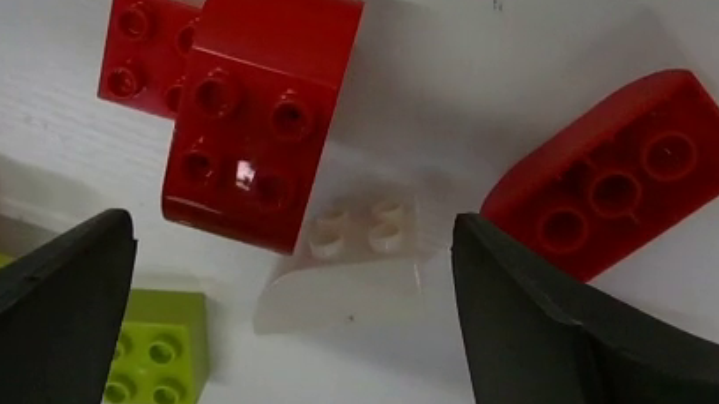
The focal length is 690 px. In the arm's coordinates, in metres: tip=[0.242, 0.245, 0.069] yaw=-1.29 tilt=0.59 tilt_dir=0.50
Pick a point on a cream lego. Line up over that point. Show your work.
Cream lego: at (346, 281)
Spot straight below the gripper: (300, 203)
Offset right in the picture ≈ 0.009 m
Offset up in the picture ≈ -0.027 m
Picture right, in the arm's axes = (cos(yaw), sin(yaw)) = (cos(-1.29), sin(-1.29)) = (0.277, -0.961)
Picture up, in the arm's axes = (-sin(yaw), cos(yaw)) = (0.961, 0.277)
Move = offset right × picture right + offset up × picture up = 0.009 × (0.277, -0.961) + (-0.027) × (0.961, 0.277) = (-0.023, -0.016) m
Target = tip + move = (0.242, 0.245) + (-0.023, -0.016) = (0.219, 0.229) m
Length of the move = √((-0.023)² + (-0.016)²) = 0.028 m
Lined up before the move (within 0.02 m)? 0.028 ≥ 0.02, so no
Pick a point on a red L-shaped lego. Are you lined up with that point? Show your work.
Red L-shaped lego: at (249, 117)
Spot straight below the gripper: (300, 203)
Offset right in the picture ≈ -0.012 m
Offset up in the picture ≈ 0.021 m
Picture right, in the arm's axes = (cos(yaw), sin(yaw)) = (cos(-1.29), sin(-1.29)) = (0.277, -0.961)
Picture up, in the arm's axes = (-sin(yaw), cos(yaw)) = (0.961, 0.277)
Move = offset right × picture right + offset up × picture up = -0.012 × (0.277, -0.961) + 0.021 × (0.961, 0.277) = (0.017, 0.017) m
Target = tip + move = (0.242, 0.245) + (0.017, 0.017) = (0.259, 0.262) m
Length of the move = √(0.017² + 0.017²) = 0.024 m
Lined up (within 0.02 m)? 0.024 ≥ 0.02, so no
